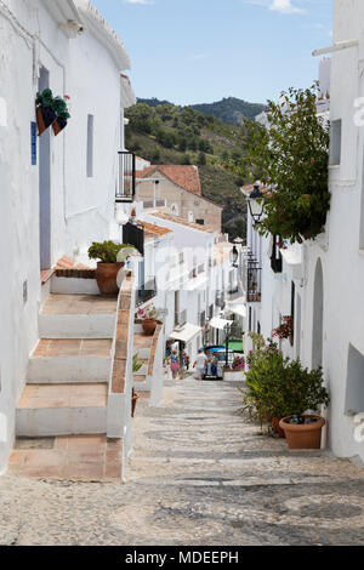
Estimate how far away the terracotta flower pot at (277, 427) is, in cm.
1055.9
